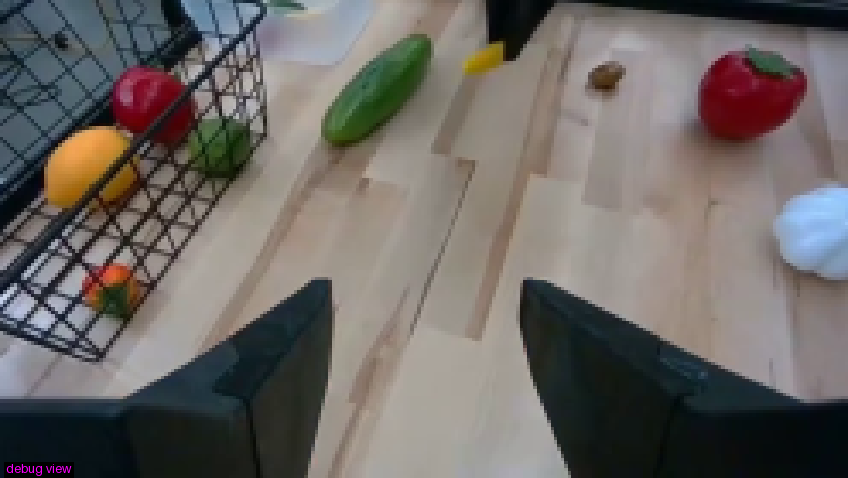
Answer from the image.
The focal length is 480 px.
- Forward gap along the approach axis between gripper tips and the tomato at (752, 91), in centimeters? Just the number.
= 27.2
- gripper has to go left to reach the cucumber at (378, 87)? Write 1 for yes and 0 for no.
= 1
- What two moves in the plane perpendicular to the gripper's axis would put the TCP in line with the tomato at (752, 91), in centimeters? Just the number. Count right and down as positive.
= 26.5, -2.0
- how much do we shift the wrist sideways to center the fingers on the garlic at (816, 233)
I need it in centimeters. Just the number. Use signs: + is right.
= 26.2
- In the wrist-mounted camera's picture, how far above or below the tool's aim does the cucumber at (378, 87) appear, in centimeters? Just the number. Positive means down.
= -1.5
